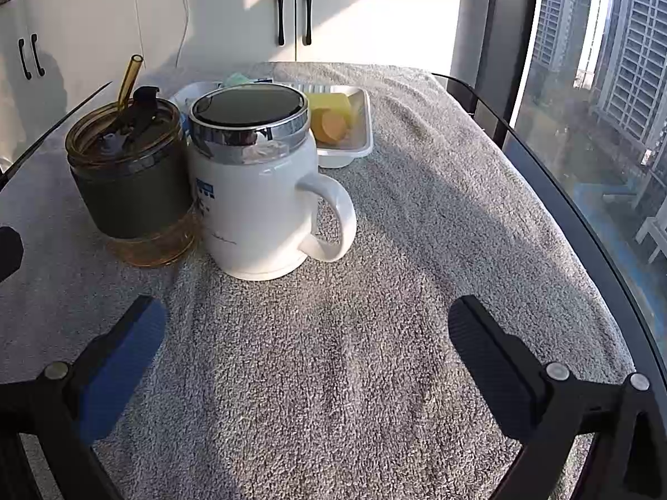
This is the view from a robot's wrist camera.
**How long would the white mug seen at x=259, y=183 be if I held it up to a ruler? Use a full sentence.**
In real life, the white mug seen at x=259, y=183 is about 135 mm long.

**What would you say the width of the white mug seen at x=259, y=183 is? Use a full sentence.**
The true width of the white mug seen at x=259, y=183 is 81 mm.

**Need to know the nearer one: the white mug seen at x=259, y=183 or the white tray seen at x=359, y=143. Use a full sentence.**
The white mug seen at x=259, y=183 and the white tray seen at x=359, y=143 differ in depth, and the closer of them is the white mug.

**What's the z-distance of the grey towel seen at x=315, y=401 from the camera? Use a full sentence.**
In this image, the depth of the grey towel seen at x=315, y=401 is roughly 175 mm.

